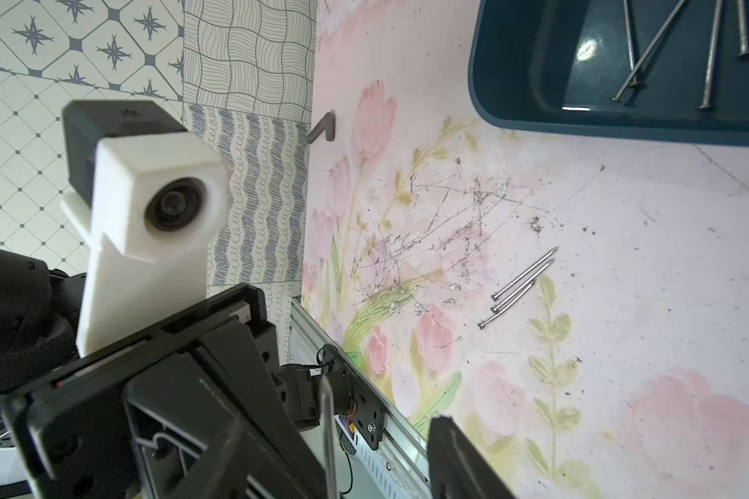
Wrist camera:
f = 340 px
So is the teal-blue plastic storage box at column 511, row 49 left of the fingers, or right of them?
right
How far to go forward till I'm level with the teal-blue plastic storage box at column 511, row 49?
25.6 cm
